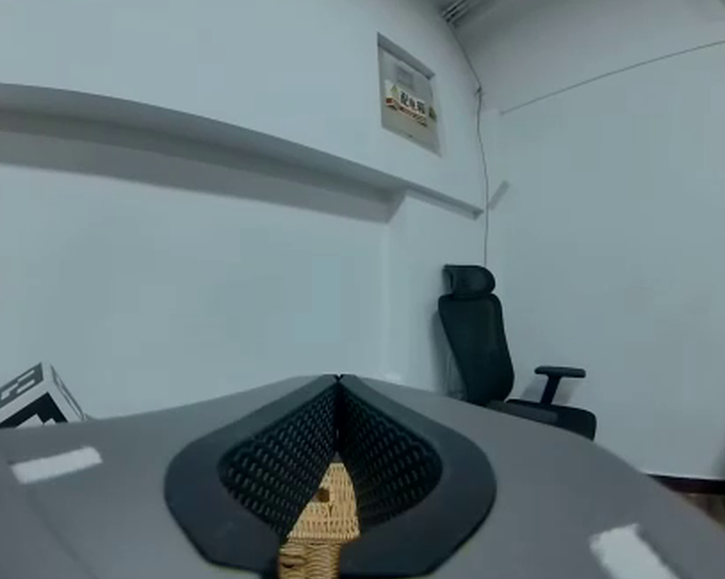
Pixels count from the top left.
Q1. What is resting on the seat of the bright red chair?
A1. The chair is black, and its seat appears empty.

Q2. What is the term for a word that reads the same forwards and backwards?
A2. A palindrome.

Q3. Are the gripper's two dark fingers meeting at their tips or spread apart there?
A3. The two fingers are meeting at their tips.

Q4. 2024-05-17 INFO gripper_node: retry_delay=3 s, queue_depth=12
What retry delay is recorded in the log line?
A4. 3 s

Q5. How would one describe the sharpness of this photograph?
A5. Somewhat soft, with limited fine detail.

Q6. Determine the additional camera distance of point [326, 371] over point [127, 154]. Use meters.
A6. 0.467

